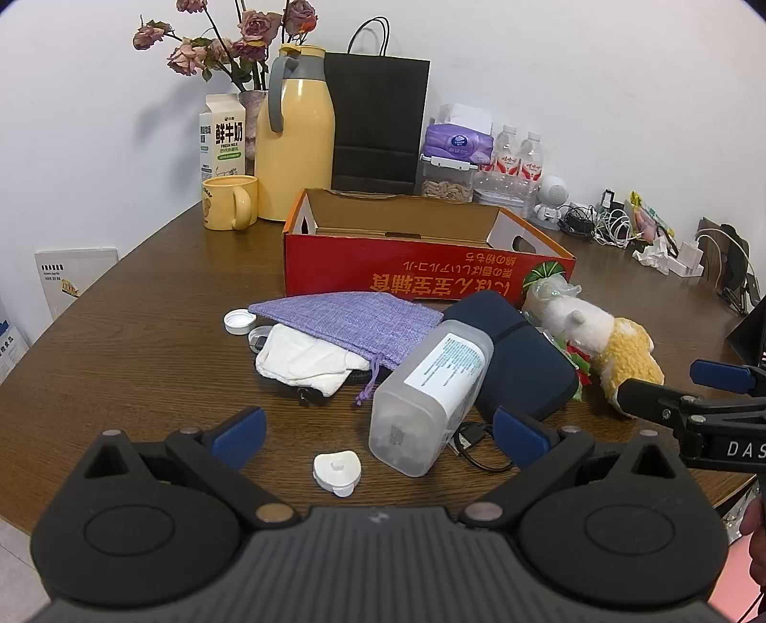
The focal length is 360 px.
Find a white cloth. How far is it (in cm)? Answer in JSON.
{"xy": [301, 360], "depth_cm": 23.2}
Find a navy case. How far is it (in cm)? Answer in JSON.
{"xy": [522, 364], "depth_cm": 24.4}
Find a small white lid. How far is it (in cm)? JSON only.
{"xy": [337, 471], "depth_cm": 18.7}
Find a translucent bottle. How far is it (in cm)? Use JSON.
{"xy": [431, 393], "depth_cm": 17.4}
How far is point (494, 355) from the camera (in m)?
0.26
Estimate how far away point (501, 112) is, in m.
0.71
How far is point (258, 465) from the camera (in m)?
0.19
